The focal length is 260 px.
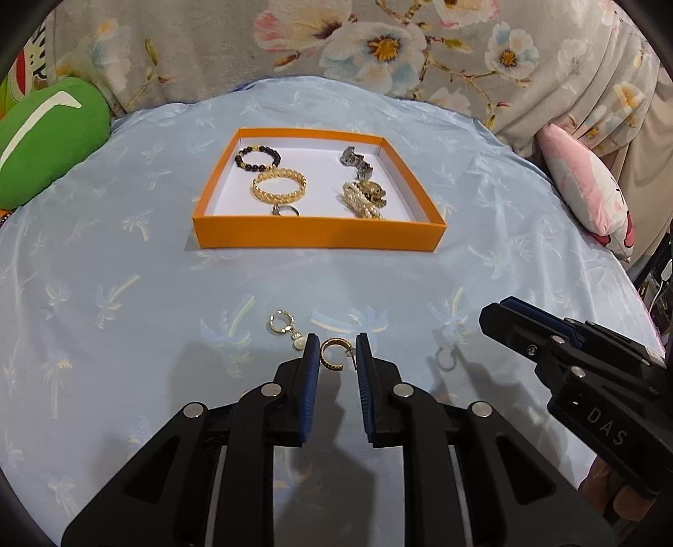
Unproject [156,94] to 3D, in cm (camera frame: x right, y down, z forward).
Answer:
(-38.3, -38.2, 34.7)

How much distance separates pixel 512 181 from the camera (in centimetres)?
43.4

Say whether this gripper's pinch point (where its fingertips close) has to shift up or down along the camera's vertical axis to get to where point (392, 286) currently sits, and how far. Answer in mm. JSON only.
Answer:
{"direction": "up", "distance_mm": 25}

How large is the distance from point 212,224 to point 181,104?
1.471ft

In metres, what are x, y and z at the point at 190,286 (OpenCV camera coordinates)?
(-0.105, 0.010, 0.164)

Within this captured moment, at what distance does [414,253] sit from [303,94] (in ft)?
1.268

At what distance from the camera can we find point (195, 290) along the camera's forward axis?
0.163 m

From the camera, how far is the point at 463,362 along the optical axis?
158 millimetres

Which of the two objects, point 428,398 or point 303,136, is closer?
point 428,398

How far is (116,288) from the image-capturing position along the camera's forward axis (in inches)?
5.83

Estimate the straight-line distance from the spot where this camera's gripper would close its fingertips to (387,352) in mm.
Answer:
45

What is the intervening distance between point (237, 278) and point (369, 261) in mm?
102

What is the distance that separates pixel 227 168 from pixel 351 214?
150mm

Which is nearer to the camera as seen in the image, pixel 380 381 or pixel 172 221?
pixel 380 381

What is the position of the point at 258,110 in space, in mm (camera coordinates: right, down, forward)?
(-137, -287, 377)

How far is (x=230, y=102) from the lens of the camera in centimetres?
38.4

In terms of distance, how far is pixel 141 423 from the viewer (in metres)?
0.097

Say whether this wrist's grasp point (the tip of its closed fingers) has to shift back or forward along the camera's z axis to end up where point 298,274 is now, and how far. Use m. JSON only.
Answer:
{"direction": "forward", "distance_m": 0.056}

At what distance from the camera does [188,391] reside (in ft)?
0.389

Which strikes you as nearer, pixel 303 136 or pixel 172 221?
pixel 172 221

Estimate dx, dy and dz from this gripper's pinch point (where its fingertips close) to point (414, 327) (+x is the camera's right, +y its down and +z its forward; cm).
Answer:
(5.5, 0.3, 4.2)

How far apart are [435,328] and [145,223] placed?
0.894 ft

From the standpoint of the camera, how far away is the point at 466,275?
216 mm

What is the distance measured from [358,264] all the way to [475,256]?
130mm

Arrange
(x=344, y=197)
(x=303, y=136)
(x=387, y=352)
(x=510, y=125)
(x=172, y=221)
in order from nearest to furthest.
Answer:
1. (x=387, y=352)
2. (x=172, y=221)
3. (x=344, y=197)
4. (x=303, y=136)
5. (x=510, y=125)

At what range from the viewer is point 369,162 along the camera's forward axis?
0.330 m

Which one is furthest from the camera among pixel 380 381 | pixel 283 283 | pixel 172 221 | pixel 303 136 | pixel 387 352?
pixel 303 136
